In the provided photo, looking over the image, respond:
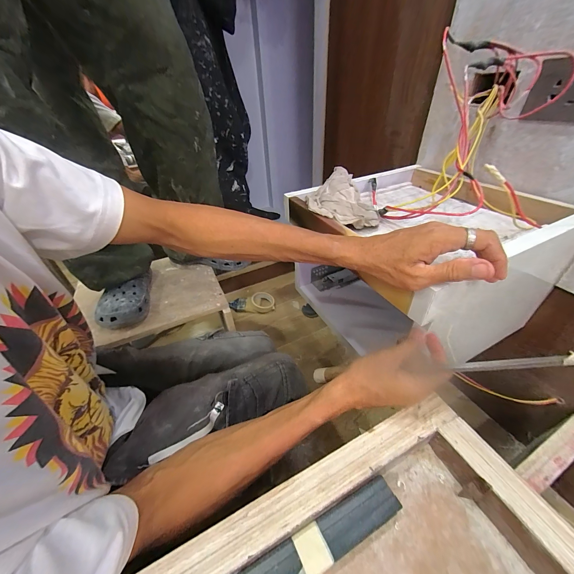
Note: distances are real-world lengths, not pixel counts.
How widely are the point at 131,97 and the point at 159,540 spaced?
2.081 ft

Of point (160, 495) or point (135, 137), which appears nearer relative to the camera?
point (160, 495)

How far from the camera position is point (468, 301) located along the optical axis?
0.313m

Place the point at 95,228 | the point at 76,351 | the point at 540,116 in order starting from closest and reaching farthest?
1. the point at 95,228
2. the point at 76,351
3. the point at 540,116

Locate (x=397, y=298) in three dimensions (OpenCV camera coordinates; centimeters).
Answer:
(13.4, 1.4, 30.5)

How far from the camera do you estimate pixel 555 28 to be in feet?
1.246

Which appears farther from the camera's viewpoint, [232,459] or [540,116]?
[540,116]

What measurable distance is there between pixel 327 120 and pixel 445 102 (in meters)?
1.083

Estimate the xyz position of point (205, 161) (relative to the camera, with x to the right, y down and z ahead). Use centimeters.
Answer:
(-17.5, -27.0, 54.0)

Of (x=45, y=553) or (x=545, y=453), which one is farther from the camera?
(x=545, y=453)

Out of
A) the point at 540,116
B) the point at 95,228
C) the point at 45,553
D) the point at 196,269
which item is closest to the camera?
the point at 45,553

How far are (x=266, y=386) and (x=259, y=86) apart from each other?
1.580 meters

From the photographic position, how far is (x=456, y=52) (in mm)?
486

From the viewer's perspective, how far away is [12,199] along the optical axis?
208 mm

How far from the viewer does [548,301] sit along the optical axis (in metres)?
0.509

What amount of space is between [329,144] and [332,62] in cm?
39.2

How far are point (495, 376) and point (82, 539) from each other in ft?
2.515

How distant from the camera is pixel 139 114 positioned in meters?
0.463

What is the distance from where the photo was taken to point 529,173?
44.7 centimetres

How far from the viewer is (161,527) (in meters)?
0.243

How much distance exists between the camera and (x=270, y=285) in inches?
45.27

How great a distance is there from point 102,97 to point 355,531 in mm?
1639

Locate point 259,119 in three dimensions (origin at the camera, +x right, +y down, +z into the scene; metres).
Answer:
(-0.167, -1.023, 1.532)
